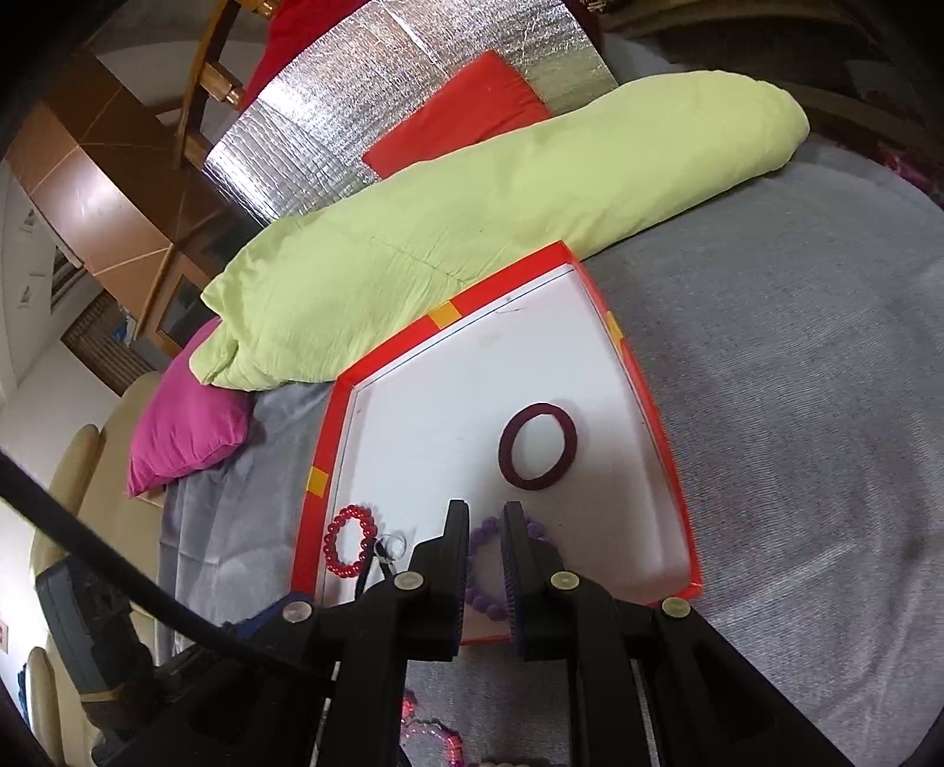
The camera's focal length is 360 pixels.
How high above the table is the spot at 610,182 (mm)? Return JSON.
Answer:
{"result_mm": 55}
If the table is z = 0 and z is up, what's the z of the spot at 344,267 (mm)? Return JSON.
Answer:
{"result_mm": 111}
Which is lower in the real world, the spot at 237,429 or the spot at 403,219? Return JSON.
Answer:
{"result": "spot at 237,429"}
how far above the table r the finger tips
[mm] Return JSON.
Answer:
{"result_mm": 62}
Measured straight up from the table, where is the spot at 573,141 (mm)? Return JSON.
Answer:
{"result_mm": 92}
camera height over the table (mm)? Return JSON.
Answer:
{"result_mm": 165}
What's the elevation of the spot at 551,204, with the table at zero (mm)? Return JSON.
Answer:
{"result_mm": 57}
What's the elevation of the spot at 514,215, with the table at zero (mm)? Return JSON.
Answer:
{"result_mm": 61}
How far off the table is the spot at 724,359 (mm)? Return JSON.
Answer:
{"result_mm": 0}
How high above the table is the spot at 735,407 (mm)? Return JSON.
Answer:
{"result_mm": 0}
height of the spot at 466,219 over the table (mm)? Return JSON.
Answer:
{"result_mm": 78}
